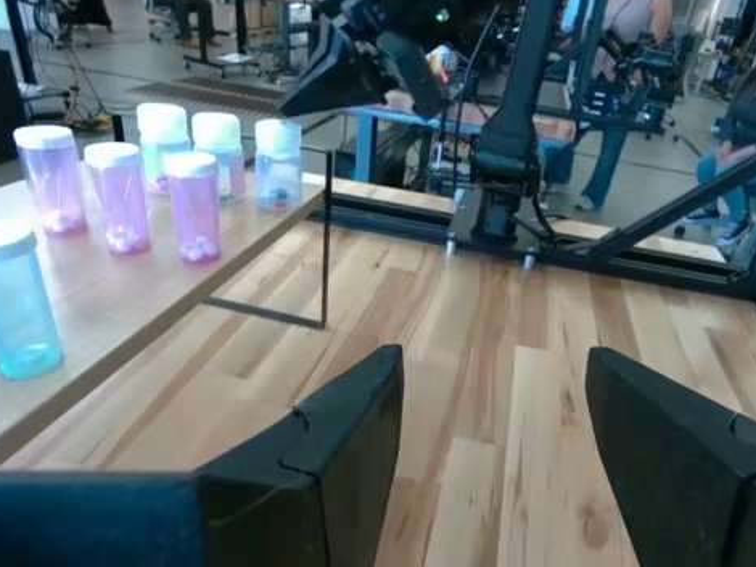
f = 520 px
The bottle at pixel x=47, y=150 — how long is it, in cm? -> Best guess, 6.5 cm.
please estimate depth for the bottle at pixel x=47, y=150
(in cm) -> Approximately 29.2 cm.
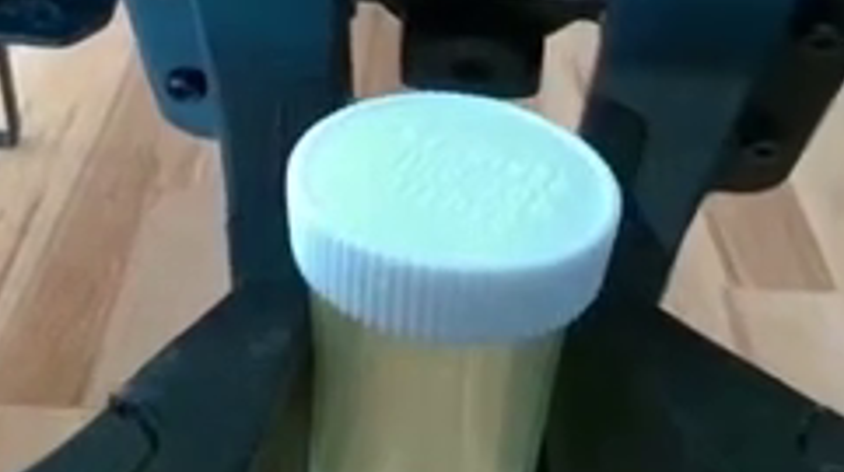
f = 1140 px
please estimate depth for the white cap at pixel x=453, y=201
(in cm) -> Approximately 9.4 cm.
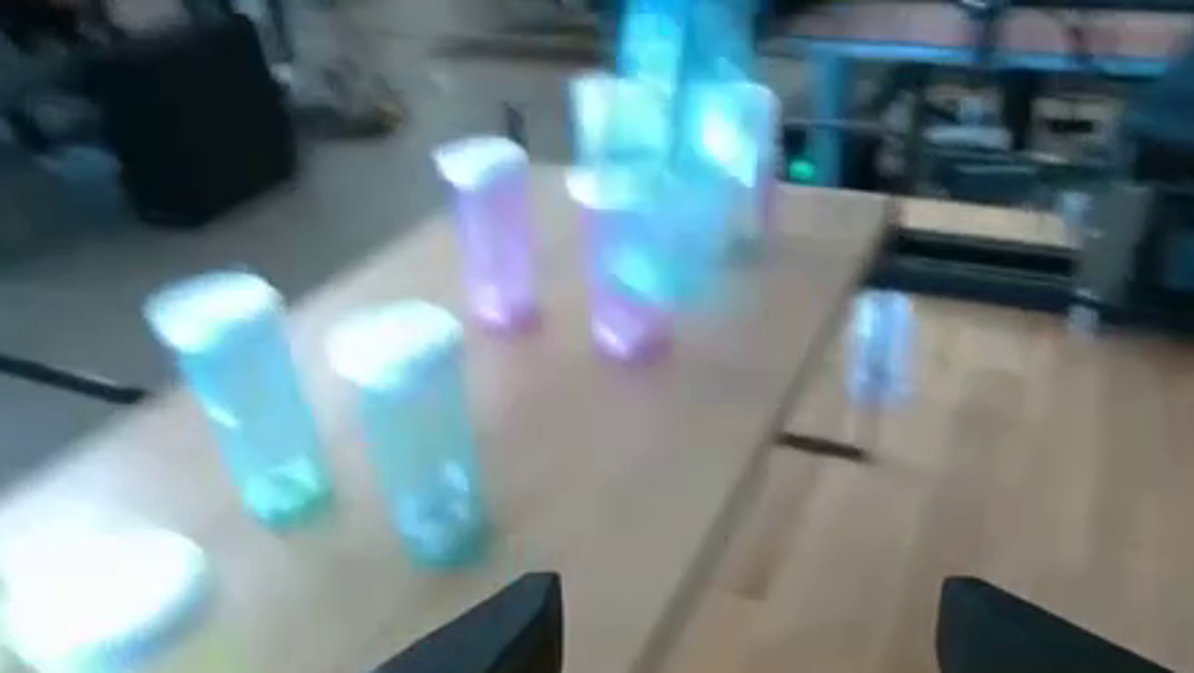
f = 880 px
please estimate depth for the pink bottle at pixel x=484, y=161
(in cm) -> Approximately 28.9 cm.
